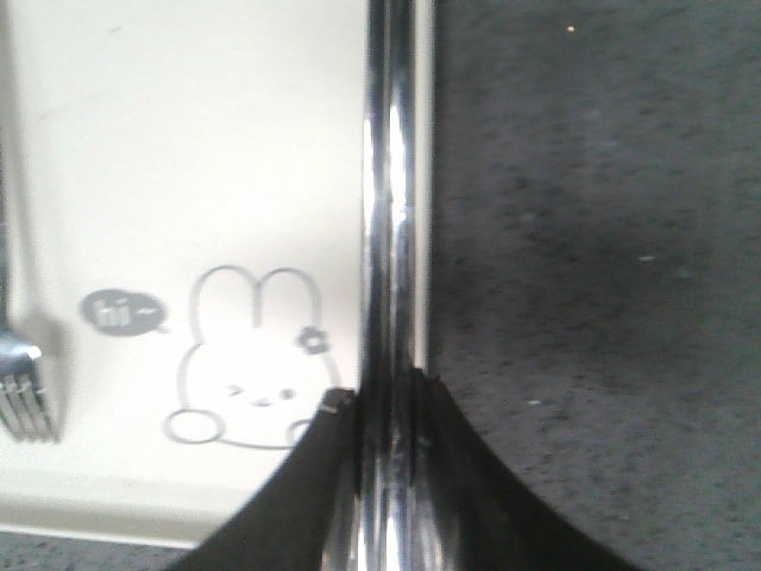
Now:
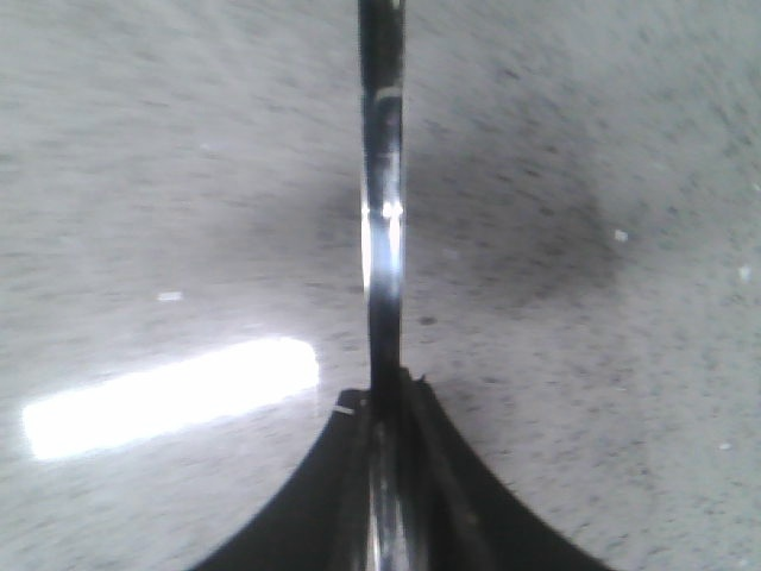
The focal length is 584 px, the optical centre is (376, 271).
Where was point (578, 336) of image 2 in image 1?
out of view
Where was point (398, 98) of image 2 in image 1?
moved
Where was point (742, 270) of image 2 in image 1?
out of view
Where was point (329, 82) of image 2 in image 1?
out of view
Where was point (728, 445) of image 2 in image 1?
out of view
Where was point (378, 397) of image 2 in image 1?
on the gripper
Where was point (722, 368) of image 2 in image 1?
out of view
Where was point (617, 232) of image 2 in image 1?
out of view
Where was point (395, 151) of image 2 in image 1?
moved
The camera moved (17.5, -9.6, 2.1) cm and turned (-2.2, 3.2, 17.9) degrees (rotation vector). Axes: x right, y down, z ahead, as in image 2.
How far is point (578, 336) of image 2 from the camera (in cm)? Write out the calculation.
Match in image 1: out of view, so can't triangulate
Depth ≈ 21.0 cm
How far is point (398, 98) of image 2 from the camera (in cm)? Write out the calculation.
Match in image 1: it moved, so can't triangulate
Depth ≈ 7.9 cm
